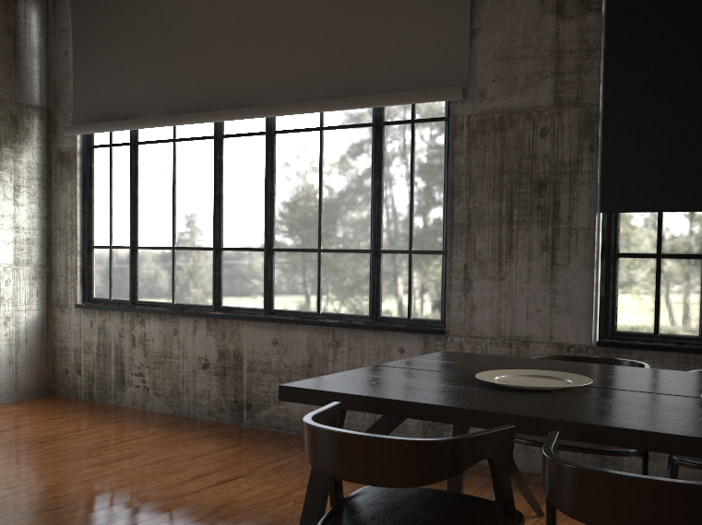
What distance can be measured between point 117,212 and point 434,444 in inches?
254

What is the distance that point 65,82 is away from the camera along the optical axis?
866 centimetres

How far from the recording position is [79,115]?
8.48 meters

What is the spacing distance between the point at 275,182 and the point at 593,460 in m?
3.57

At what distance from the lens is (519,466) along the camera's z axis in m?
5.92

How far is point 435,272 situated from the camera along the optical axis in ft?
21.0

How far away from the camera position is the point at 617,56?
219 inches

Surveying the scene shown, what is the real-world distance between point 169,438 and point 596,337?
11.7 ft

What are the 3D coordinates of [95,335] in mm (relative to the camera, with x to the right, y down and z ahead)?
(-2617, 754, 8430)

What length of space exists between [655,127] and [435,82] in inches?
65.7

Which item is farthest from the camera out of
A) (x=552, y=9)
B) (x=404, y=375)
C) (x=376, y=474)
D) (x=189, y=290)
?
(x=189, y=290)

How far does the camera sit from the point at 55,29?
8.73m

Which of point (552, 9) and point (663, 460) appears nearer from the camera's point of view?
point (663, 460)

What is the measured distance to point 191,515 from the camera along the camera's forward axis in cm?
485

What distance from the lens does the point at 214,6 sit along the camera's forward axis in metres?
7.48

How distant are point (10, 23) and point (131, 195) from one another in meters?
2.12

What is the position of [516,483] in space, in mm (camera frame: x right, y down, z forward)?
(953, 1275, 4653)

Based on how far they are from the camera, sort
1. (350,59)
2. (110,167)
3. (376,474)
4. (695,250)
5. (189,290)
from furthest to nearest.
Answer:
(110,167), (189,290), (350,59), (695,250), (376,474)

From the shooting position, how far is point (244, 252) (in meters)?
7.48

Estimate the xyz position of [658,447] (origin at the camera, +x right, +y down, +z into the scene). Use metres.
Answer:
(1.03, 0.62, 2.69)

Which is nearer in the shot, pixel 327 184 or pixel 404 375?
pixel 404 375

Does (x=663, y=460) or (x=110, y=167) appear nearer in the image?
(x=663, y=460)

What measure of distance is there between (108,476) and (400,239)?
9.28 ft
